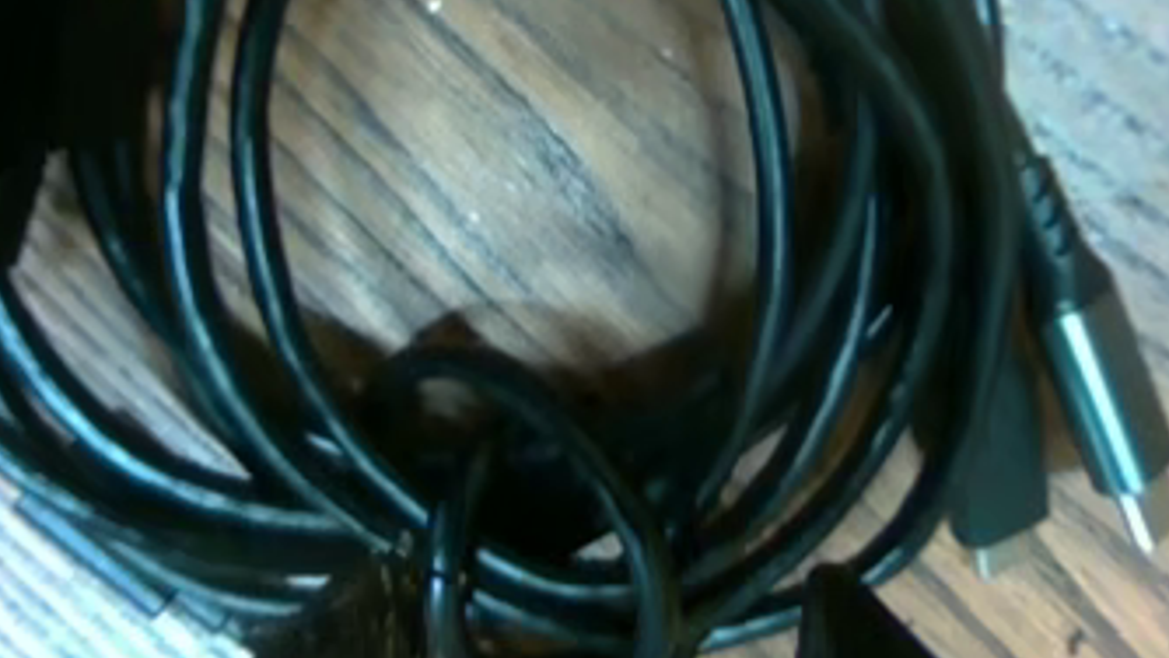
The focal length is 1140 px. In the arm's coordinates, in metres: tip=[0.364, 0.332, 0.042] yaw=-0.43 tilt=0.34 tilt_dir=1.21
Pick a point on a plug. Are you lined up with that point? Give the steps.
Plug: at (1097, 362)
Going straight down, the gripper lands at: (629, 491)
Offset right in the picture ≈ 0.051 m
Offset up in the picture ≈ 0.016 m
Picture right, in the arm's axes = (cos(yaw), sin(yaw)) = (cos(-0.43), sin(-0.43)) = (0.909, -0.417)
Picture up, in the arm's axes = (-sin(yaw), cos(yaw)) = (0.417, 0.909)
Move = offset right × picture right + offset up × picture up = 0.051 × (0.909, -0.417) + 0.016 × (0.417, 0.909) = (0.053, -0.007) m
Goal = tip + move = (0.364, 0.332) + (0.053, -0.007) = (0.417, 0.325) m
Length of the move = √(0.053² + (-0.007)²) = 0.053 m
Lined up (within 0.02 m)? 0.053 ≥ 0.02, so no
